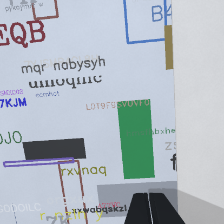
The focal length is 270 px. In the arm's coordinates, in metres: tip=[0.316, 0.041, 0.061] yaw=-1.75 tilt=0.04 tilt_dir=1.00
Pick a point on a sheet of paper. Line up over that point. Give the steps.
Sheet of paper: at (54, 124)
Where the gripper would land: (146, 180)
Offset right in the picture ≈ -0.046 m
Offset up in the picture ≈ 0.031 m
Picture right, in the arm's axes = (cos(yaw), sin(yaw)) = (cos(-1.75), sin(-1.75)) = (-0.178, -0.984)
Picture up, in the arm's axes = (-sin(yaw), cos(yaw)) = (0.984, -0.178)
Move = offset right * picture right + offset up * picture up = -0.046 * (-0.178, -0.984) + 0.031 * (0.984, -0.178) = (0.039, 0.040) m
Goal = tip + move = (0.316, 0.041) + (0.039, 0.040) = (0.355, 0.081) m
Distance to move = sqrt(0.039^2 + 0.040^2) = 0.056 m
Already lined up (within 0.02 m)? 0.056 >= 0.02, so no
